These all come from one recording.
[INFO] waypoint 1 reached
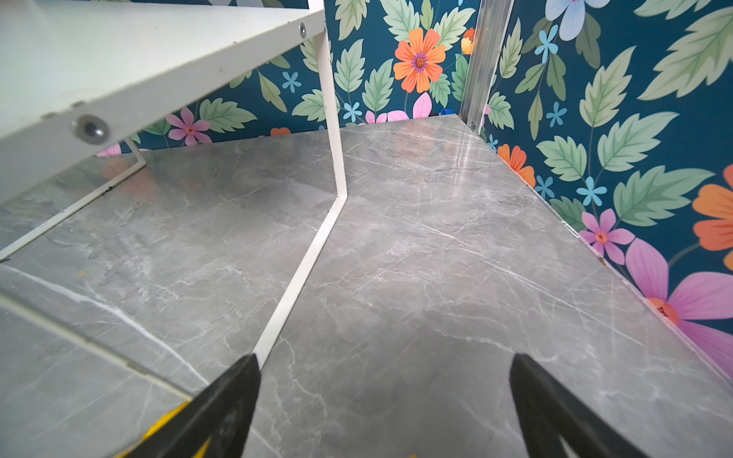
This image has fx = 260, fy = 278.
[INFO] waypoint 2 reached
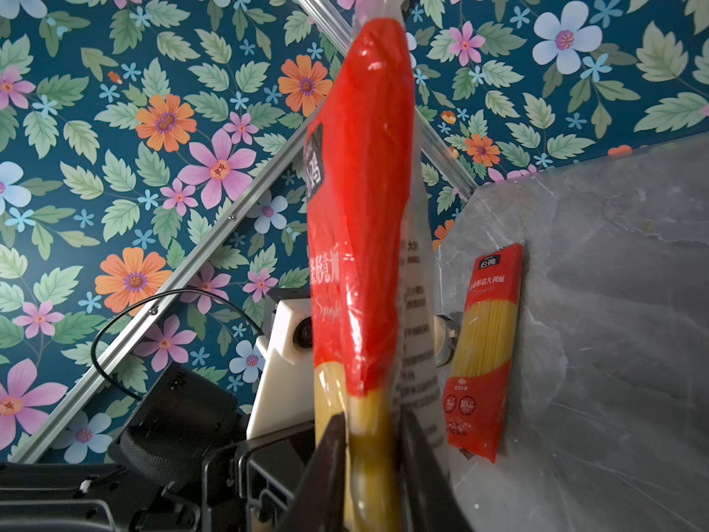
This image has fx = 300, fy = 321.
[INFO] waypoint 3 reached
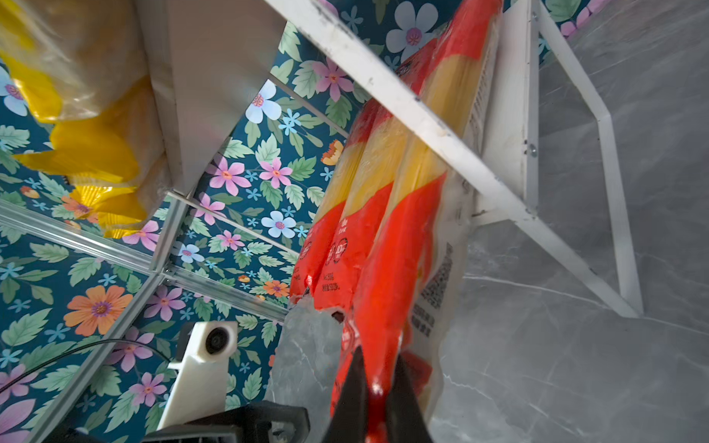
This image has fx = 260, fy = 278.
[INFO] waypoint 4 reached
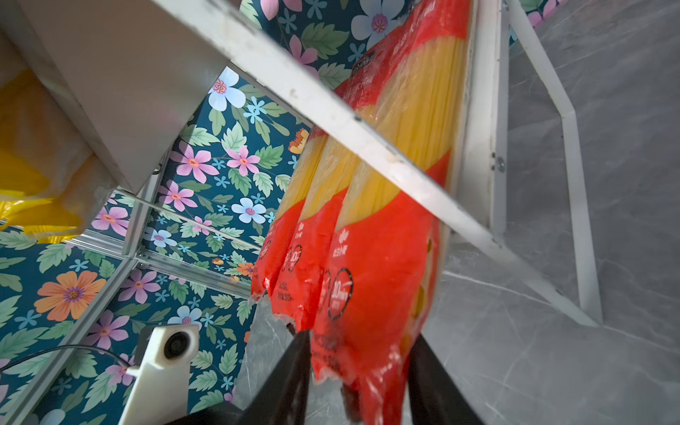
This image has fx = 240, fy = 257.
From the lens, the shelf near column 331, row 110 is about 6 cm away.
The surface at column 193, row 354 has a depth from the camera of 22 cm.
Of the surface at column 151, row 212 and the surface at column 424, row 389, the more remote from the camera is the surface at column 151, row 212.
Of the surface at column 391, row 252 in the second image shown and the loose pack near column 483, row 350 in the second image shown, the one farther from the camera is the loose pack near column 483, row 350 in the second image shown.
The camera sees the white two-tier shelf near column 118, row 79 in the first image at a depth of 8 cm.
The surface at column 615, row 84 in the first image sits 26 cm from the camera.
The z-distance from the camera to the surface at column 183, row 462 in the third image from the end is 21 cm.
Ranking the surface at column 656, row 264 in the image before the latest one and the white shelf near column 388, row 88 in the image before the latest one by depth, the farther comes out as the surface at column 656, row 264 in the image before the latest one.
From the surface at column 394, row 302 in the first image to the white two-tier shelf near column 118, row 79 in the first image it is 19 cm.
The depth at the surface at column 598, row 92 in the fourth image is 24 cm.
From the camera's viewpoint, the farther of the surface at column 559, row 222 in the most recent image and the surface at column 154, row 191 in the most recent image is the surface at column 154, row 191 in the most recent image.
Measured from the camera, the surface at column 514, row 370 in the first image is 8 cm away.
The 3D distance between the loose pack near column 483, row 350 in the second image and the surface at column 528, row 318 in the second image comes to 7 cm.
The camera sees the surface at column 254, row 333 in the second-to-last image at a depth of 88 cm.
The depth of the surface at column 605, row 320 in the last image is 17 cm.
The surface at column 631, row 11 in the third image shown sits 28 cm from the camera.
